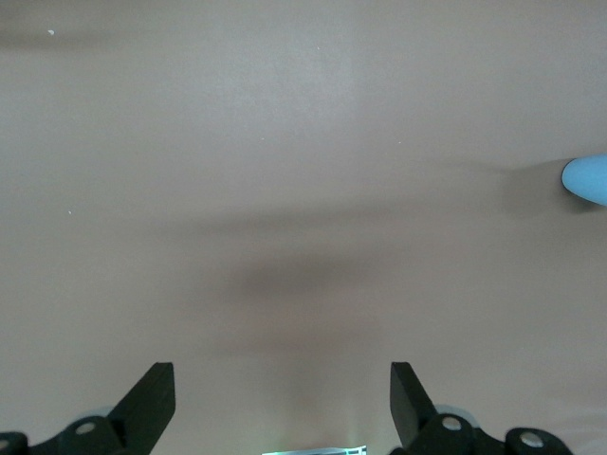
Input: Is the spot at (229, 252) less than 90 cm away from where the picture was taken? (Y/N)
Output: Y
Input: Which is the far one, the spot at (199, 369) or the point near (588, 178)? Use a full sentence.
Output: Looking at the spot at (199, 369) and the point near (588, 178), the one further back is the spot at (199, 369).
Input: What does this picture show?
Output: A mostly bare, pale greyish surface with two black gripper jaws at the bottom, part of a smooth blue object at the right edge, and a sliver of something shiny and teal at the bottom.
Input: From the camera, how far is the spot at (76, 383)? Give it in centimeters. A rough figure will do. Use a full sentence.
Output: The spot at (76, 383) appears at a camera distance of 64 cm.
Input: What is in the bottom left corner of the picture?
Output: A black gripper jaw.
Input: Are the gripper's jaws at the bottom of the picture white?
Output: No, they are black.
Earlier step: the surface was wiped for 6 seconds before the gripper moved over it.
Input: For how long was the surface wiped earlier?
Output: 6 seconds.
